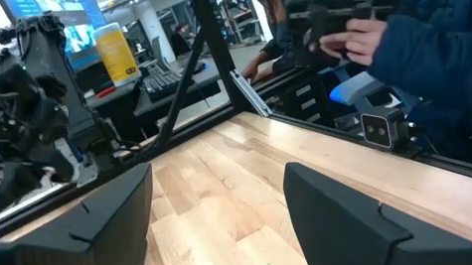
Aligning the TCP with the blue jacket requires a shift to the right.
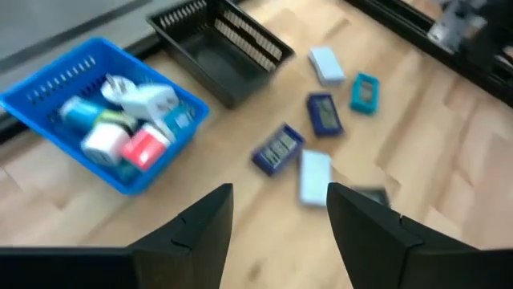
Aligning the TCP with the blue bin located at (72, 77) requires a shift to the left.
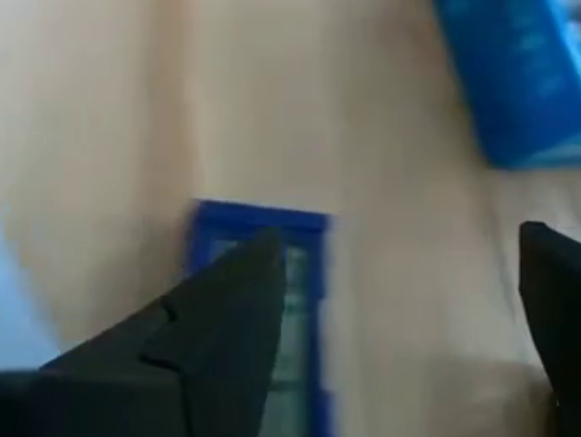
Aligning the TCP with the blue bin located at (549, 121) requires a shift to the right.
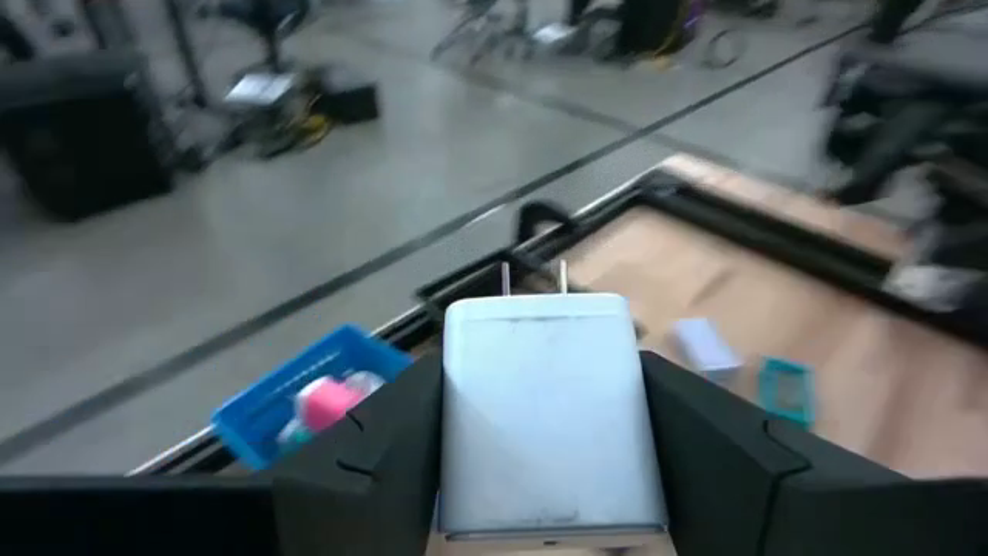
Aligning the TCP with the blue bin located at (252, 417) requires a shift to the left.
